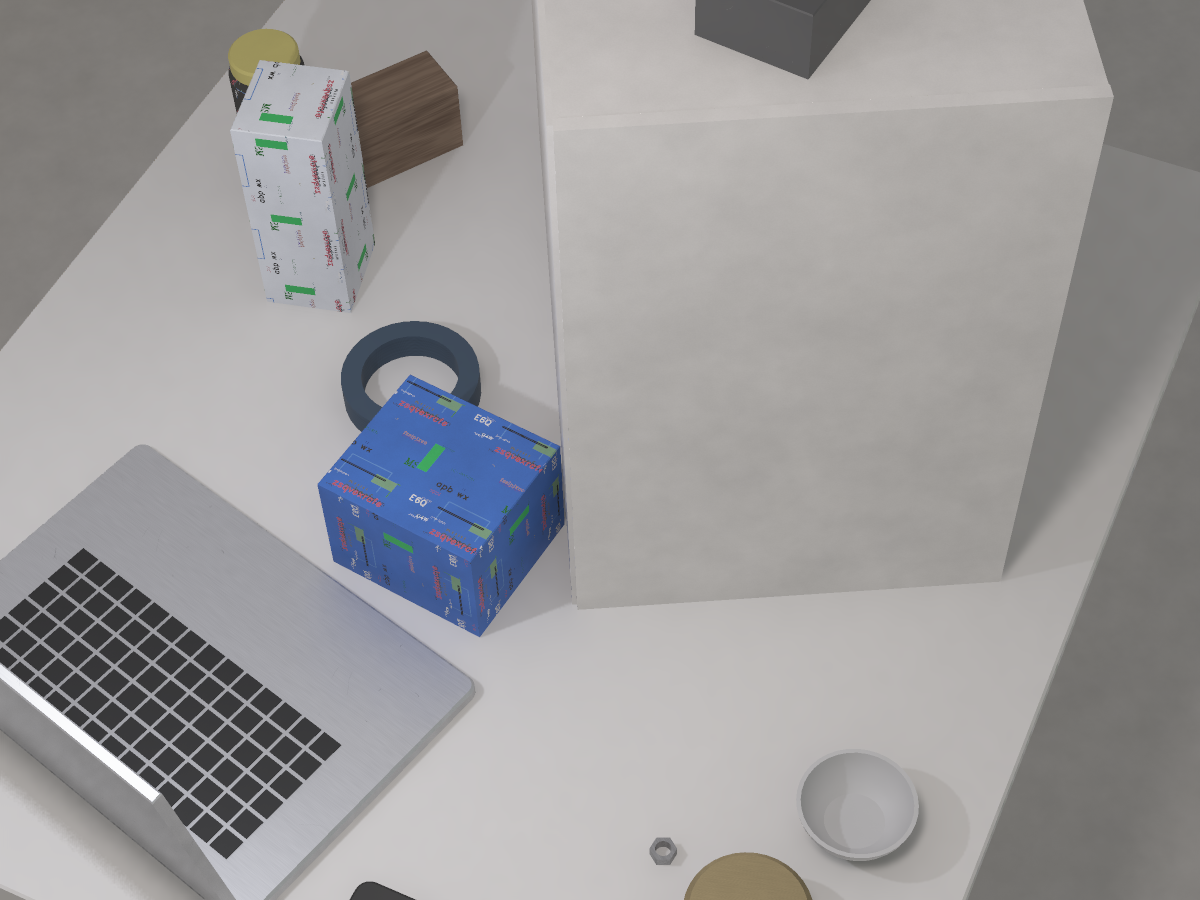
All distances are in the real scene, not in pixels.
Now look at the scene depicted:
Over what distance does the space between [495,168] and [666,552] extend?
18.46 inches

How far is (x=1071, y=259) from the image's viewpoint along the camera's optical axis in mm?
1288

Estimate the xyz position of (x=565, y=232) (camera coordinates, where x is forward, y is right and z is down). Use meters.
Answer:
(1.240, -0.020, -0.126)

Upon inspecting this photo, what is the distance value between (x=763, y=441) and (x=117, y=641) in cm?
49.0

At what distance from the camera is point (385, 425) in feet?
5.054

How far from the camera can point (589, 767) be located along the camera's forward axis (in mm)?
1481

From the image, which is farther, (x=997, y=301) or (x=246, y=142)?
(x=246, y=142)

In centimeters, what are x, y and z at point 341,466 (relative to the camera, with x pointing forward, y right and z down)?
(151.9, -18.3, 1.2)

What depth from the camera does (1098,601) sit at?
2536mm

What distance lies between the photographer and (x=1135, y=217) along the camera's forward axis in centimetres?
178.2

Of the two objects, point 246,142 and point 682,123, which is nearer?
point 682,123

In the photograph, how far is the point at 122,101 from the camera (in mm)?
3081

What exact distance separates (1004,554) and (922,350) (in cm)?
25.1

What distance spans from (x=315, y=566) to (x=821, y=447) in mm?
396

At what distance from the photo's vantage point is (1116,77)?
307.2 cm

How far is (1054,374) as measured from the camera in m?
1.683

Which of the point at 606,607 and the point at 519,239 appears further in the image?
the point at 519,239

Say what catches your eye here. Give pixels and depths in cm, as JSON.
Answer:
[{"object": "block", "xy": [405, 116], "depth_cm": 178.2}]
